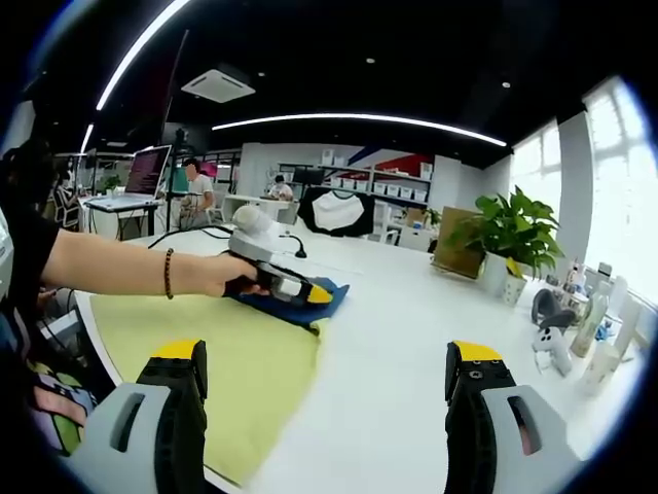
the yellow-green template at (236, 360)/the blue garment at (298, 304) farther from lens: The blue garment
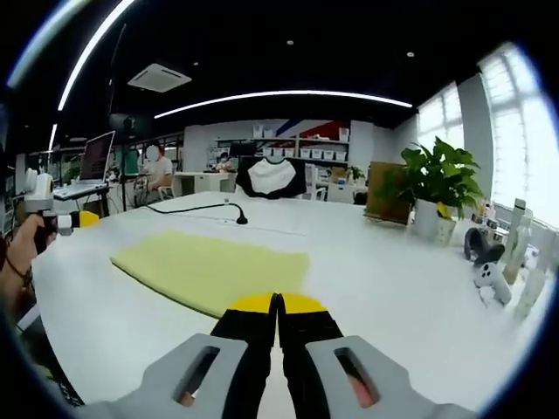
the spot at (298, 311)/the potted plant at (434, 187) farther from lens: The potted plant at (434, 187)
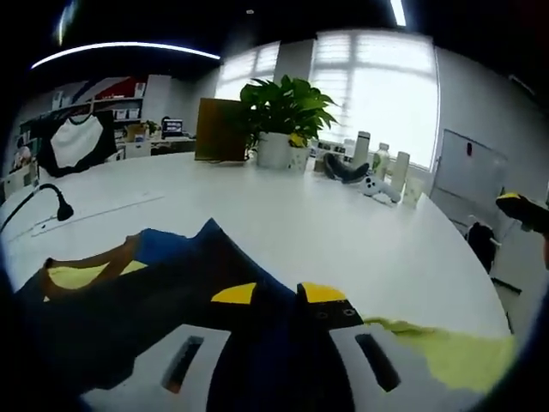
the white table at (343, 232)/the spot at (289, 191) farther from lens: The spot at (289, 191)
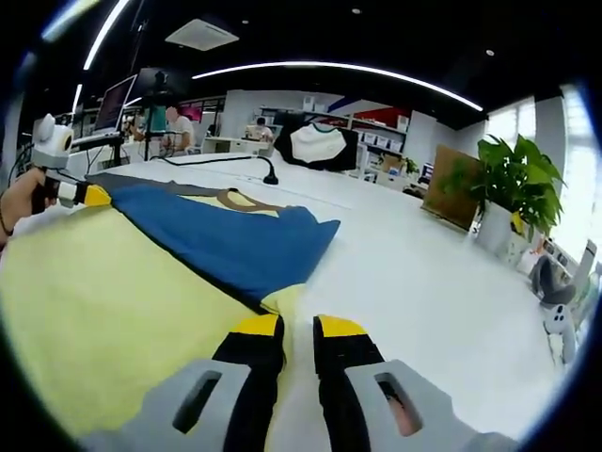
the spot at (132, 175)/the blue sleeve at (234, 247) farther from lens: The spot at (132, 175)
